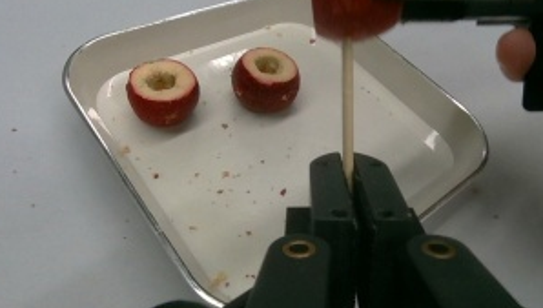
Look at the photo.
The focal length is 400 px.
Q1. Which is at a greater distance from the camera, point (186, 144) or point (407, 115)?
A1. point (407, 115)

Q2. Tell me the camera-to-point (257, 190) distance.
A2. roughly 6.4 in

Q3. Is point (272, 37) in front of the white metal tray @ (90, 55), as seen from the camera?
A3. no

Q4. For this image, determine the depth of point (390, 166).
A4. roughly 7.0 in

